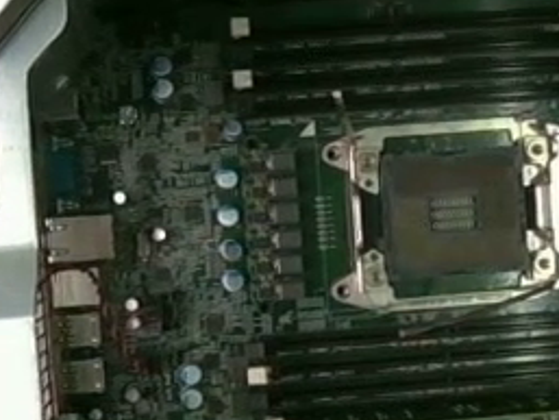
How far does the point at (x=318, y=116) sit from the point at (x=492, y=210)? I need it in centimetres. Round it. 8 cm
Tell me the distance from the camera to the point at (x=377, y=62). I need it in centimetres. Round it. 36 cm
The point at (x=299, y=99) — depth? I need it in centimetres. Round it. 35 cm
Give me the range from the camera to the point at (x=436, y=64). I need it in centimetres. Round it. 36 cm
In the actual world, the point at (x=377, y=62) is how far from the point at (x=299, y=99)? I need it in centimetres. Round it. 4 cm
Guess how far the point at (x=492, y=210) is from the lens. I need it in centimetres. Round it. 36 cm
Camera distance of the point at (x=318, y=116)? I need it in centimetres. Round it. 36 cm
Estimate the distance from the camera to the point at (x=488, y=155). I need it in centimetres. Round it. 36 cm
